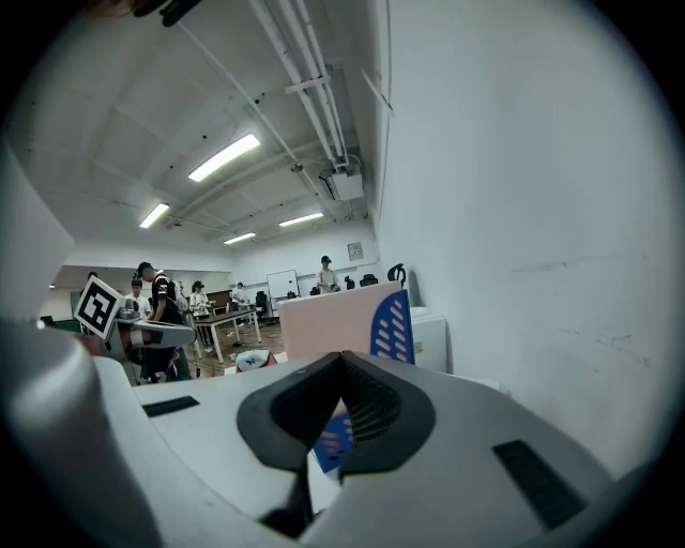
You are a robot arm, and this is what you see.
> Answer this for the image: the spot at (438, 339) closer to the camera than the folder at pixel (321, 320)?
nope
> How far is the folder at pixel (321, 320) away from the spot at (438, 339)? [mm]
Estimated: 770 mm.
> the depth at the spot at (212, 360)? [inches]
I'd estimate 98.2 in.
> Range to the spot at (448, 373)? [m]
Looks like 0.695 m.
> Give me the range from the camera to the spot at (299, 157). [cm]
Somewhere near 266.4 cm.
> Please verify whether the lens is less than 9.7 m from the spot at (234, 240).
yep
